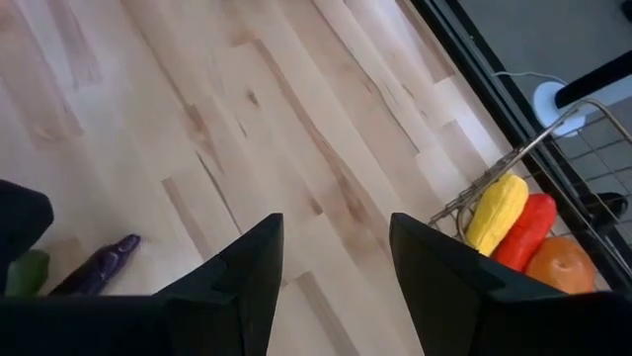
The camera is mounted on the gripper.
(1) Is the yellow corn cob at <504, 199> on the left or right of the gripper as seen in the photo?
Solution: Right.
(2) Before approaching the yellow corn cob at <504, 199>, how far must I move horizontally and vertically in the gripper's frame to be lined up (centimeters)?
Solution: Right by 19.9 cm, down by 9.3 cm.
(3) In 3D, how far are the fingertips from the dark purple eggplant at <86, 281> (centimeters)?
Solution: Around 26.6 cm.
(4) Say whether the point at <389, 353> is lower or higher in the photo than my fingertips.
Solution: Lower.
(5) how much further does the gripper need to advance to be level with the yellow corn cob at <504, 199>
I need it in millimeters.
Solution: Around 229 mm.
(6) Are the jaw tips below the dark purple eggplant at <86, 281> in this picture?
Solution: No.
